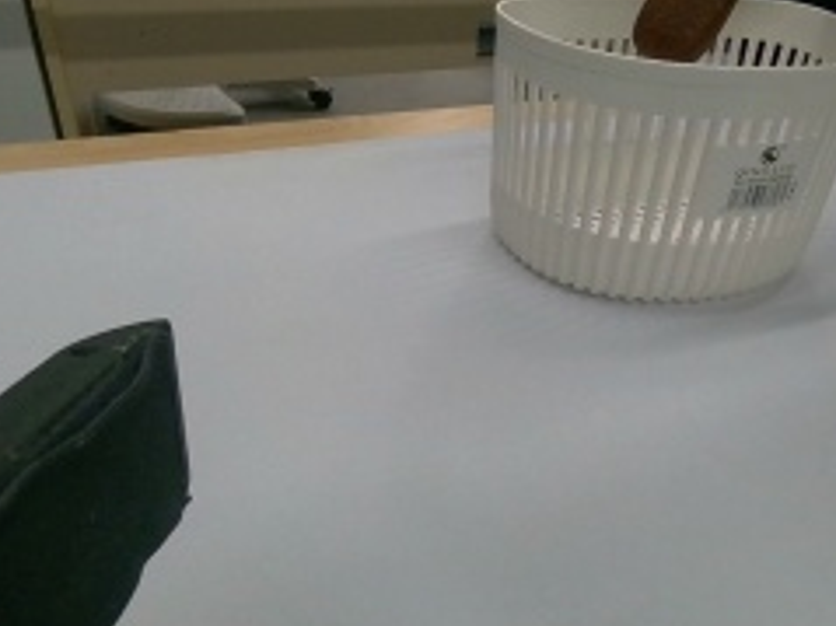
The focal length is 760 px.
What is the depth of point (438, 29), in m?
1.52
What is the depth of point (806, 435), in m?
0.25
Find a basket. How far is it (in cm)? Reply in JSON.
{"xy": [666, 159], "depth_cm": 27.5}
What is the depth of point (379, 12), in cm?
145.9
